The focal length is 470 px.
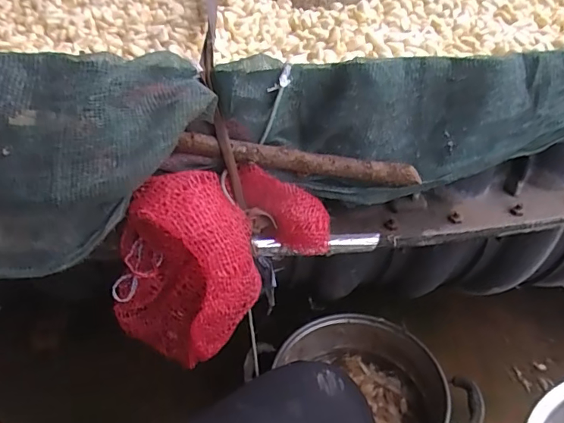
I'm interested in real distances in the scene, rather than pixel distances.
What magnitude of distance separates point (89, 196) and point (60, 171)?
3.3 cm

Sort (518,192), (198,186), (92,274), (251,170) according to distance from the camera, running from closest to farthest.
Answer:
(198,186), (251,170), (518,192), (92,274)

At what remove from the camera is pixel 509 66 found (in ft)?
1.657

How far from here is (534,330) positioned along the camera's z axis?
1.037 metres

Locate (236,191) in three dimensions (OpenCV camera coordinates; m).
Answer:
(-0.049, -0.022, 0.511)

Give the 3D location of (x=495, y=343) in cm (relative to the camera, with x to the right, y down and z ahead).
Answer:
(46.4, 28.7, 101.5)

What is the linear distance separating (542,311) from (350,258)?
679 millimetres

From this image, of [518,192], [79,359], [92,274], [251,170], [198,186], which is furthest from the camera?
[79,359]

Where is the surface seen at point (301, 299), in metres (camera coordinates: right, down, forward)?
(0.044, 0.199, 1.055)

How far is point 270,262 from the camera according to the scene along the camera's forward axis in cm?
54.3

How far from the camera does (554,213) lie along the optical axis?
1.889ft

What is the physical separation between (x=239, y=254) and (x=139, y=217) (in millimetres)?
101

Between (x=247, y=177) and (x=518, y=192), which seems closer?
(x=247, y=177)

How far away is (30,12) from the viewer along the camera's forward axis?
88.4 centimetres

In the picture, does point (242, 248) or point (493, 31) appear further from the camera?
point (493, 31)

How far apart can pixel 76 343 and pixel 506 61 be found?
0.909m

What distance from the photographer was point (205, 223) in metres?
0.438

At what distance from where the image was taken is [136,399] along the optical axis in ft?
3.138

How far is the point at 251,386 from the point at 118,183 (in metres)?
0.221

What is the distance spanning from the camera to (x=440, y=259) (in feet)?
2.201

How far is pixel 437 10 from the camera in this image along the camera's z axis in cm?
82.2

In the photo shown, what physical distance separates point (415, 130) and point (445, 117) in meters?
0.035

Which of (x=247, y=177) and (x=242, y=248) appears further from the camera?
(x=247, y=177)
